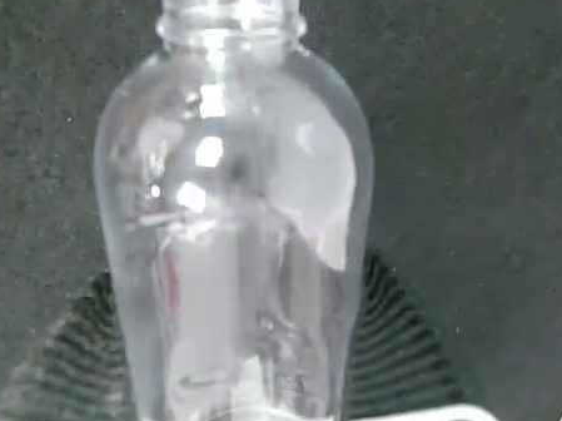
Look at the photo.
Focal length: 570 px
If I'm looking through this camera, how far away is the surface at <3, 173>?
183 mm
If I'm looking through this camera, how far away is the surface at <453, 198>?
201 mm
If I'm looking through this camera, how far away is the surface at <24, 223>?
189 mm
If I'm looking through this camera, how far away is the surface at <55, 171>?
183 mm
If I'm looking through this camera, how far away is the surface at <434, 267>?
209 mm
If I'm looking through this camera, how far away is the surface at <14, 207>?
187 mm
